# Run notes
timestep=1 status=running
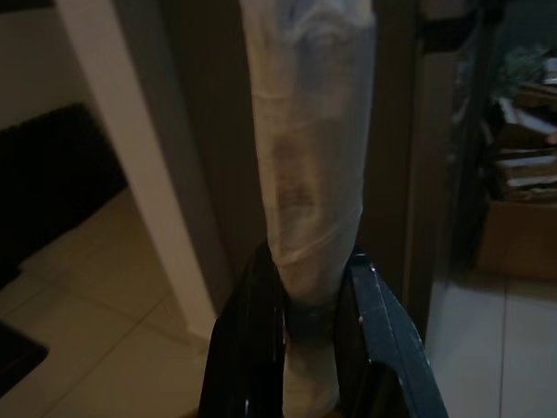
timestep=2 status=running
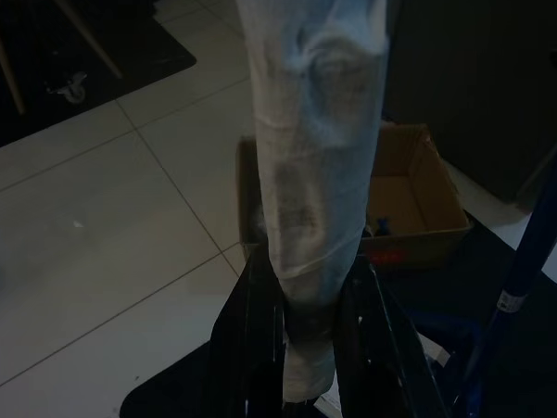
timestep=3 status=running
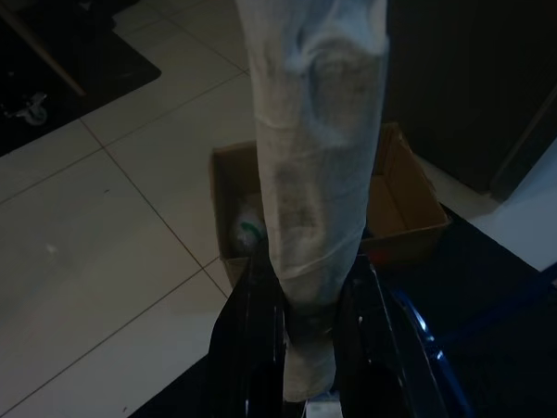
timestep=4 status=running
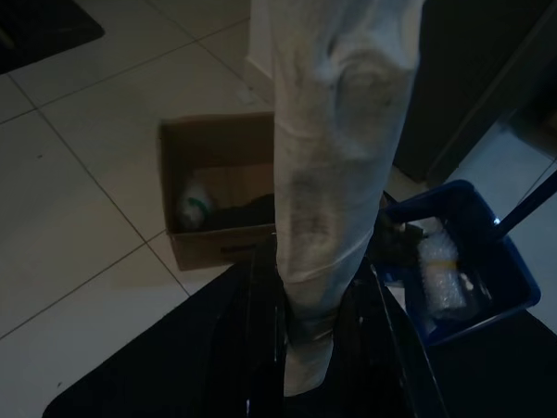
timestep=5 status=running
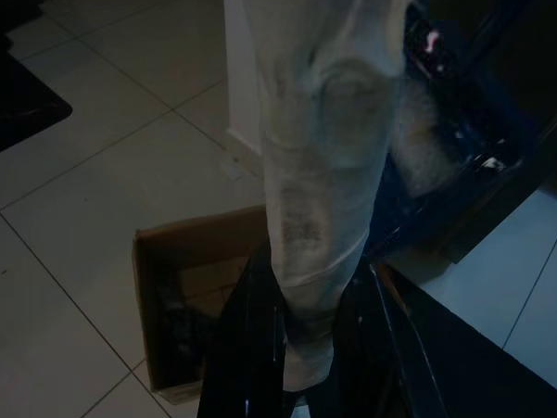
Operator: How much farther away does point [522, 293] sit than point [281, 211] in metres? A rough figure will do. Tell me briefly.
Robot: 0.74 meters, approximately.
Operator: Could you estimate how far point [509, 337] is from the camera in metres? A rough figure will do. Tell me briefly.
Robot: About 0.75 meters.
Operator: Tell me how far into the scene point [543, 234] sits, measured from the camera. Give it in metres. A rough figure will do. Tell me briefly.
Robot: About 0.89 meters.
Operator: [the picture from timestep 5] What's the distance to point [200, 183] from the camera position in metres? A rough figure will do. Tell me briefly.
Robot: It's roughly 0.92 meters from the lens.
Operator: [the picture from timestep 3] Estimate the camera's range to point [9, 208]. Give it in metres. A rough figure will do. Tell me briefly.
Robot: Its depth is about 0.93 meters.
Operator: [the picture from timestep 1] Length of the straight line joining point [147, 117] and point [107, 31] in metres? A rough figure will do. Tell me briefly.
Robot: approx 0.15 meters
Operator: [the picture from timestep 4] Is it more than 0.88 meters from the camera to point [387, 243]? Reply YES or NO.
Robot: NO
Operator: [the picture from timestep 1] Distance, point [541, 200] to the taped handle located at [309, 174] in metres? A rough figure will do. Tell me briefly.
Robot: Roughly 1.13 meters.
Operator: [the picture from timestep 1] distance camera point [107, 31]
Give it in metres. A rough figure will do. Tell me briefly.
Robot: About 0.61 meters from the camera.
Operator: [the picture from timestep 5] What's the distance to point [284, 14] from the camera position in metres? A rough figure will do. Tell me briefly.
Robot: 0.05 meters or so.
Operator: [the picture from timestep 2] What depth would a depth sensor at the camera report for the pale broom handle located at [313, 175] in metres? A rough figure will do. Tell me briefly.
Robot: Somewhere near 0.06 meters.
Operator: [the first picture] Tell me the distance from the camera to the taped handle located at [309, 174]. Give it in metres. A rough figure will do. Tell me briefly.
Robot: Its depth is about 0.06 meters.
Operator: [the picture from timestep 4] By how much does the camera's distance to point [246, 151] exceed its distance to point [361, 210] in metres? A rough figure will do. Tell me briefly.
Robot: Point [246, 151] is 0.82 meters farther back.
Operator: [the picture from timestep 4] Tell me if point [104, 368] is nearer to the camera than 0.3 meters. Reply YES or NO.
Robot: NO
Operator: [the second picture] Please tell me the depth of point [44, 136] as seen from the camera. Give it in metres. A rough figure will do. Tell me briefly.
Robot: Looks like 1.07 meters.
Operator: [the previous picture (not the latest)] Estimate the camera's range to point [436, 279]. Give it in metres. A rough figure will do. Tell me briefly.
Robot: Approximately 0.64 meters.
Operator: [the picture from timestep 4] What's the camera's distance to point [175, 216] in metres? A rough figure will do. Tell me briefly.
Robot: Somewhere near 0.76 meters.
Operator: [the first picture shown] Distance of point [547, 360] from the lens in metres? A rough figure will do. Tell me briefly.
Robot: Around 0.87 meters.
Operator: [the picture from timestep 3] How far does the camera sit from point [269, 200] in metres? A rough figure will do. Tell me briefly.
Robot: Roughly 0.06 meters from the viewpoint.
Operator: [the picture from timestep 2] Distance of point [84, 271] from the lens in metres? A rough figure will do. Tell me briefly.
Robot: 0.84 meters from the camera.
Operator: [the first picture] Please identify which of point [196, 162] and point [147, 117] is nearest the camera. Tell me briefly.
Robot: Point [147, 117] is closer.
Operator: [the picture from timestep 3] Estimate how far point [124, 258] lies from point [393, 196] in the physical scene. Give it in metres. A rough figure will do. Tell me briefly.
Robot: Roughly 0.64 meters in a straight line.
